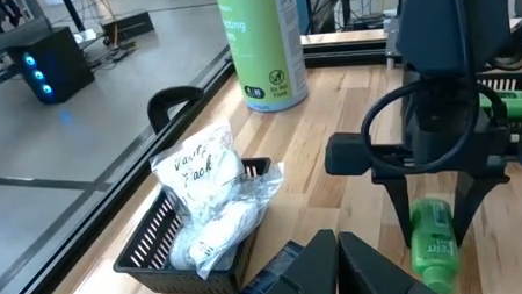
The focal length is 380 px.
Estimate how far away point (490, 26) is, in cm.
21.7
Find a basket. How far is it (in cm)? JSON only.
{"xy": [143, 257], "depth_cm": 35.9}
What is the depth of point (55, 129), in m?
2.925
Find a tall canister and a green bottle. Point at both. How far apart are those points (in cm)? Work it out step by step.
Tall canister: at (256, 0), depth: about 50.4 cm
Green bottle: at (434, 253), depth: about 31.0 cm
Offset in the image plane: about 35.1 cm
Depth offset = 50.4 - 31.0 = 19.4 cm
Total distance = sqrt(offset in the image plane^2 + depth offset^2) = sqrt(35.1^2 + 19.4^2) = 40.1 cm
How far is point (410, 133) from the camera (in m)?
0.291
